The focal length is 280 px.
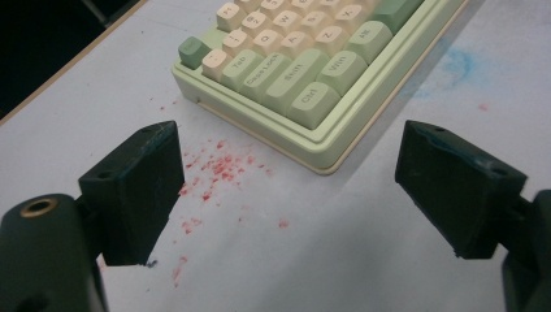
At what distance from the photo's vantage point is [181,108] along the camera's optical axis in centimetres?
22.1

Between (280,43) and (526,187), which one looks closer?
(526,187)

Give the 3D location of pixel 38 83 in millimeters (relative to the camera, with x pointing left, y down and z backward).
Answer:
(1210, -370, -1425)

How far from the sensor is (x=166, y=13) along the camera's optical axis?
34.1 centimetres

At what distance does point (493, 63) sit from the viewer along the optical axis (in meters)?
0.141

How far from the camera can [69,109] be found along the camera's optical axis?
0.972ft

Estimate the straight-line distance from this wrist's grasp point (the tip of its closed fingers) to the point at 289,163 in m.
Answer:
0.048

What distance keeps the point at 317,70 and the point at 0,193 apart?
0.983ft

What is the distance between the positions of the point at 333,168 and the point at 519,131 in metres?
0.080

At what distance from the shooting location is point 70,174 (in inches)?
9.01

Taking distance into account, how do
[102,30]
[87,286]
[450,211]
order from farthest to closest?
[102,30] → [450,211] → [87,286]

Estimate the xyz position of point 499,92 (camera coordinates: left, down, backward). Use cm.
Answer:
(-10.5, -3.0, -13.1)

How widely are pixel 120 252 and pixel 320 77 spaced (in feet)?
0.376

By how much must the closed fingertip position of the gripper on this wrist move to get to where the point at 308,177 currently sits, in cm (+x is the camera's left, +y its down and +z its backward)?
(-1.2, 1.5, -3.8)

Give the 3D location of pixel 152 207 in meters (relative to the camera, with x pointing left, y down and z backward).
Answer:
(0.036, 0.015, -0.082)

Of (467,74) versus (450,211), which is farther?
(467,74)

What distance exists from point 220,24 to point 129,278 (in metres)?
0.173

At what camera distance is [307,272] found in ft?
0.396

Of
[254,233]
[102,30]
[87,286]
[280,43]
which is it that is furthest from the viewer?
[102,30]

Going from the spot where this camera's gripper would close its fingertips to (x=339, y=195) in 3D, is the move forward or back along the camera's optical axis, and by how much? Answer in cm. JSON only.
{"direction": "forward", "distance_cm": 2.6}

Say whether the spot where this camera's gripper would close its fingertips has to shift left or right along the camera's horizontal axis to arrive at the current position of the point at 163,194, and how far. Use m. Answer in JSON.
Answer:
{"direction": "left", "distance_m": 0.040}

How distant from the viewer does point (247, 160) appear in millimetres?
167

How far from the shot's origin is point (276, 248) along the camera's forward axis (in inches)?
5.18

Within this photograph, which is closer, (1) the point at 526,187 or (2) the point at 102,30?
(1) the point at 526,187

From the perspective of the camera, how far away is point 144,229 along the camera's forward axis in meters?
0.076

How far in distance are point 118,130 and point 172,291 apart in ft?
0.513

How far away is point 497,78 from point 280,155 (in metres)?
0.114
